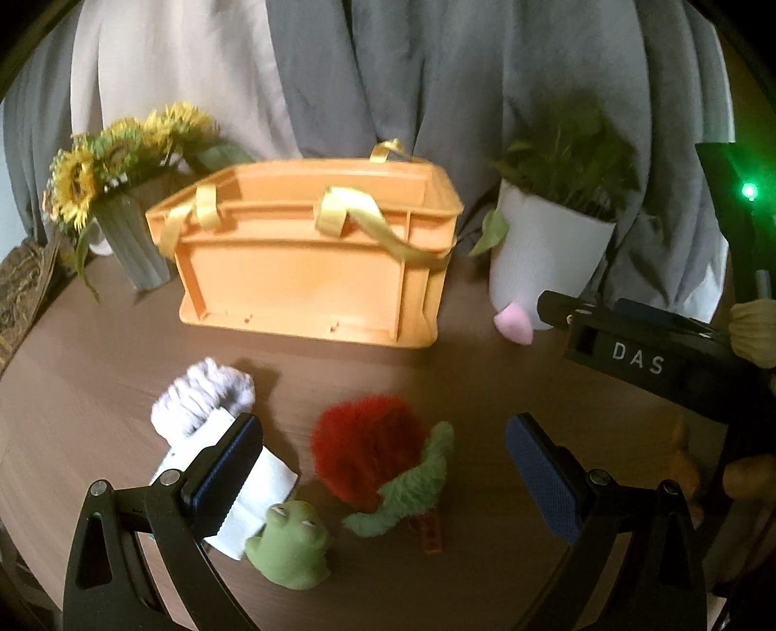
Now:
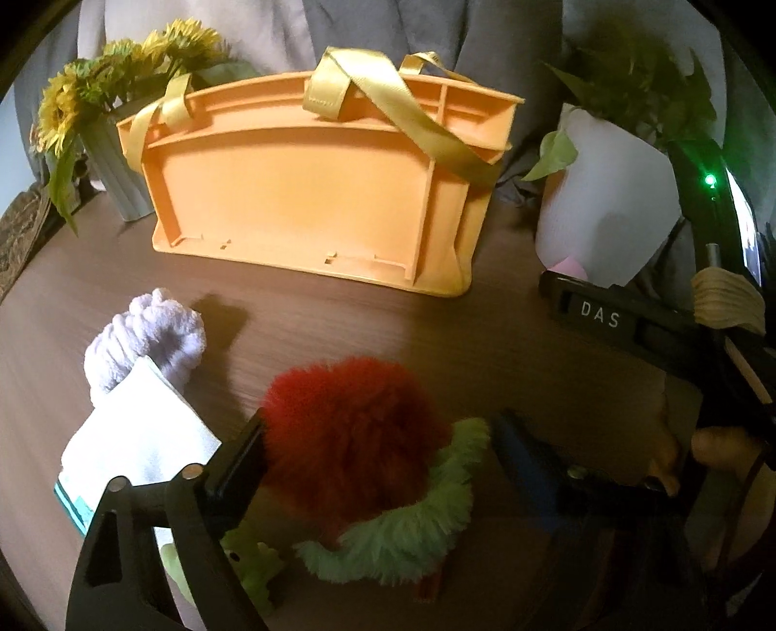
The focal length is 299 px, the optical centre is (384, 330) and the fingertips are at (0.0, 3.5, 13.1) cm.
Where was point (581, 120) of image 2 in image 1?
[514, 195]
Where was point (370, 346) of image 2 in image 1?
[372, 388]
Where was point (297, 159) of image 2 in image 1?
[306, 259]
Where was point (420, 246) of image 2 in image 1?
[399, 315]
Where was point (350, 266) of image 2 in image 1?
[349, 332]
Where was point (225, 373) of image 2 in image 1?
[269, 416]
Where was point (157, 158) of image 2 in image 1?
[187, 249]
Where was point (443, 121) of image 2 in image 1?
[408, 232]
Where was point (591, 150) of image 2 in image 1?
[523, 219]
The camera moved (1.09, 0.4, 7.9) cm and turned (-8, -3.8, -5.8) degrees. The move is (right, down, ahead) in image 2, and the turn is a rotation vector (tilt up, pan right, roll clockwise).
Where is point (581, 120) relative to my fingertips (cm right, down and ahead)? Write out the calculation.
In image 1: (514, 195)
Lens distortion: too large to triangulate
Estimated depth ≈ 14.0 cm
Right of the camera ≈ 14.3 cm
Down from the camera ≈ -15.2 cm
From the fingertips = (right, down, depth) − fingertips = (14.3, -15.2, 14.0) − (0.0, 3.5, 13.1) = (14.3, -18.7, 0.9) cm
Between the fingers? no
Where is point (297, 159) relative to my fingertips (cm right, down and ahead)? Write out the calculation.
In image 1: (306, 259)
Lens distortion: too large to triangulate
Estimated depth ≈ 15.0 cm
Right of the camera ≈ -5.2 cm
Down from the camera ≈ -10.0 cm
From the fingertips = (right, down, depth) − fingertips = (-5.2, -10.0, 15.0) − (0.0, 3.5, 13.1) = (-5.2, -13.5, 1.9) cm
Between the fingers? no
